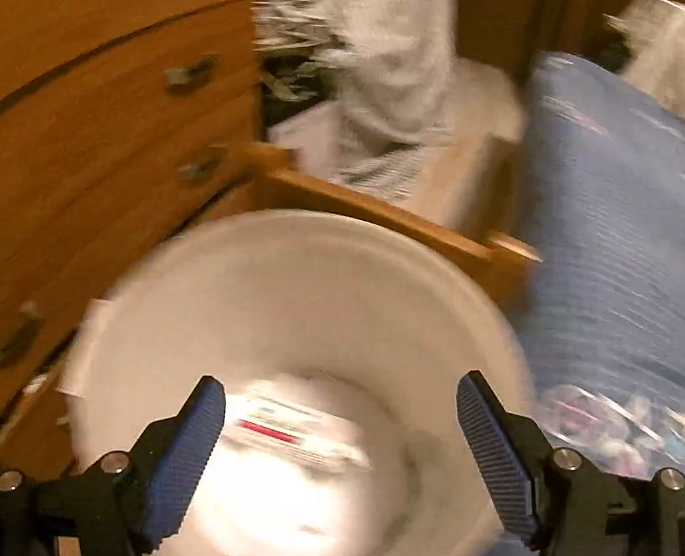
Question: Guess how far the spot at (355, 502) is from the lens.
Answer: 26.9 centimeters

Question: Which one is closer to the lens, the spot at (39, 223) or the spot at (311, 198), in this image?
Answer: the spot at (311, 198)

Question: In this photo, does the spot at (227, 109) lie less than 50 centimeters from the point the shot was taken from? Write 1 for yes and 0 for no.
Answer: 0

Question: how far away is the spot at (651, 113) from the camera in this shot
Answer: 70.0 centimeters

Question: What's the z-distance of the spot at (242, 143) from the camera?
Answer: 71.2 centimeters

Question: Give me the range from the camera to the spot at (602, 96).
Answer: 66.8 centimeters

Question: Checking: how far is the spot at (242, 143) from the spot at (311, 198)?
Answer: 46.9 centimeters

